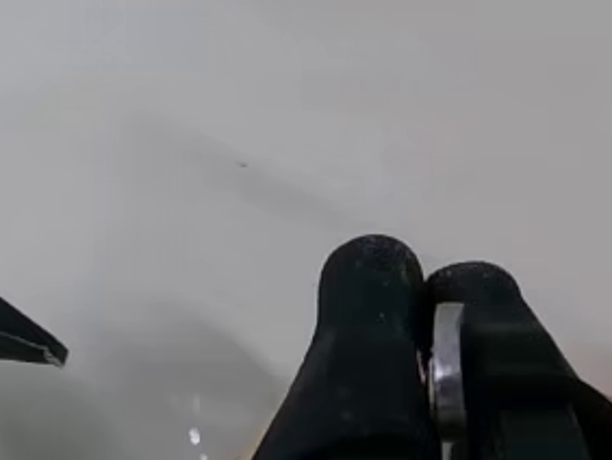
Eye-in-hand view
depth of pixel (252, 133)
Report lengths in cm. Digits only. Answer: 26.8
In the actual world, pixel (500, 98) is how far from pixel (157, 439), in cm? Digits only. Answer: 12.5
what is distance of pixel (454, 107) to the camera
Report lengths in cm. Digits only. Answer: 22.7
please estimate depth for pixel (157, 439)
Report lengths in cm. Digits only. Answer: 22.3
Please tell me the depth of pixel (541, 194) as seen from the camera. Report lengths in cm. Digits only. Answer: 19.9
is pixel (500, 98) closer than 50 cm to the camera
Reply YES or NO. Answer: YES
